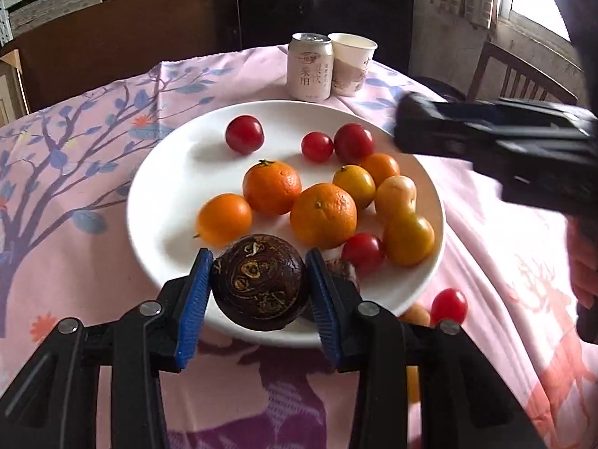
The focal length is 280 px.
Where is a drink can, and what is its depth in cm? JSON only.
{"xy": [309, 67], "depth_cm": 34.4}
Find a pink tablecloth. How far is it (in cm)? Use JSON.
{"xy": [34, 206], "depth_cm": 23.8}
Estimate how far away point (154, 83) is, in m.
0.42
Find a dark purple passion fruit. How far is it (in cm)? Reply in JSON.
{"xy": [260, 288], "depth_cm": 10.1}
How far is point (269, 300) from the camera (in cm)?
9.9
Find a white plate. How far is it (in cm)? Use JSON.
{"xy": [171, 179], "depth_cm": 24.4}
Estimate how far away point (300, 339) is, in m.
0.13
